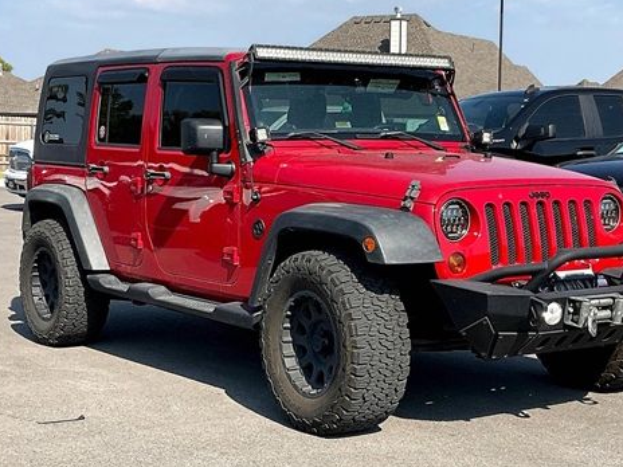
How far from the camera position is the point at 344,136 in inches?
254

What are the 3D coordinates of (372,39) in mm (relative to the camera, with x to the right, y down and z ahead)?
(2407, -7638, 44000)

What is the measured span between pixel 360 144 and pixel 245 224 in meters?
0.85

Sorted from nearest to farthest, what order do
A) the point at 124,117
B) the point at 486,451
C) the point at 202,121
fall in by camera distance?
1. the point at 486,451
2. the point at 202,121
3. the point at 124,117

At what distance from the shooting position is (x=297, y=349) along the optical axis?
5616 mm

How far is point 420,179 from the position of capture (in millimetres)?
5333

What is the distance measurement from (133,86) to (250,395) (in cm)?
225

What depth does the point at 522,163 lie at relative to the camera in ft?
20.2

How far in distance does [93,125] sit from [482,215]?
3.31 meters

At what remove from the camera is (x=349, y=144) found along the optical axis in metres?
6.35

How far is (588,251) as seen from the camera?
5.21m

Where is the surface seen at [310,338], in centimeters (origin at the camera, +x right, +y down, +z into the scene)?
(0, 52, 554)

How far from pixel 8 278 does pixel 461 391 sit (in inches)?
233

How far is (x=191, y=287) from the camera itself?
6577 millimetres

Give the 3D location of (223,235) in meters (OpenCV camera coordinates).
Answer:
(-0.49, 0.01, 6.27)

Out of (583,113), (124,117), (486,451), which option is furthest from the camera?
(583,113)

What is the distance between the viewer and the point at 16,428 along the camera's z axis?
550cm

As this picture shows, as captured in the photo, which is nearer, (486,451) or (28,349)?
(486,451)

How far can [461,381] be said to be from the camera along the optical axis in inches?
260

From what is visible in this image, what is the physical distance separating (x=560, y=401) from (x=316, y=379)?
1.48m

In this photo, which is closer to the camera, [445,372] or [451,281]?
[451,281]

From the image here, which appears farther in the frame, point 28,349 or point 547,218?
point 28,349

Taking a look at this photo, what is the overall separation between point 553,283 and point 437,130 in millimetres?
1857
